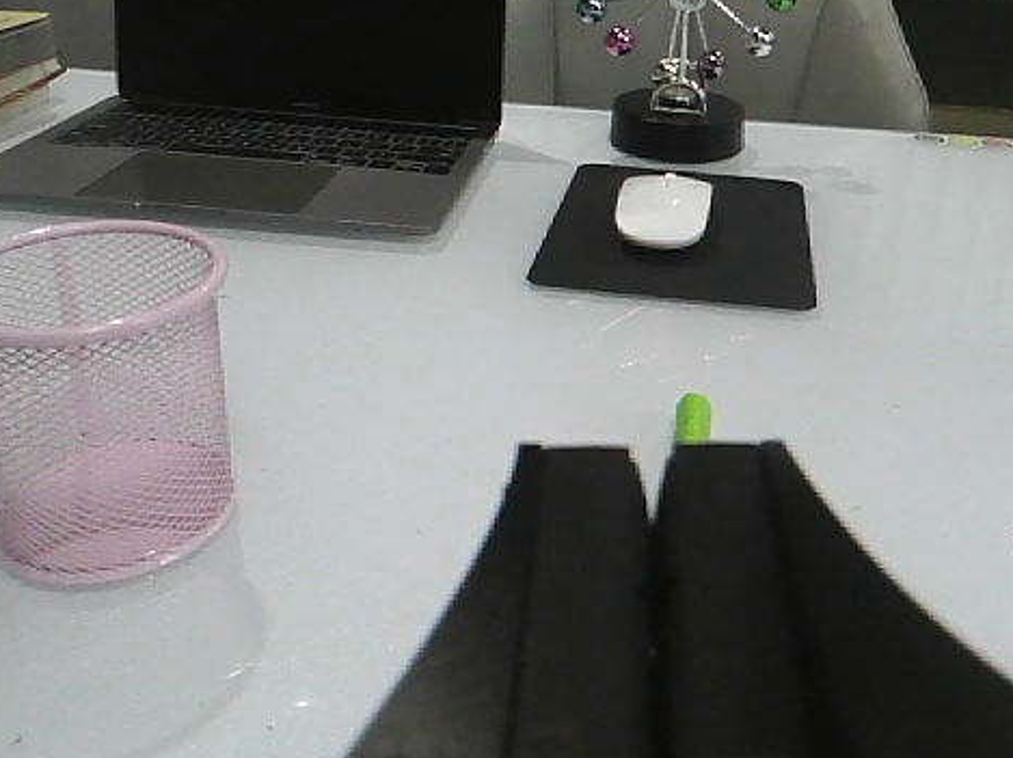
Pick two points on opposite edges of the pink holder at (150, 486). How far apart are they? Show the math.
Physical span ≈ 12.7 cm
Edge pixels: (86, 223), (97, 582)
Span in the image = √((97 - 86)² + (582 - 223)²) = 359 px
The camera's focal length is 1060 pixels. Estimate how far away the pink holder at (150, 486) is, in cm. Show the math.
Depth = focal length · physical span / span in the image = 1060 · 12.7 / 359 = 37.5 cm
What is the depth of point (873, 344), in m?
0.553
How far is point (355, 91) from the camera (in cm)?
82.3
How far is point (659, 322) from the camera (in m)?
0.560
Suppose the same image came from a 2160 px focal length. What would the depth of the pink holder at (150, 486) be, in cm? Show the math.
Depth = focal length · physical span / span in the image = 2160 · 12.7 / 359 = 76.4 cm
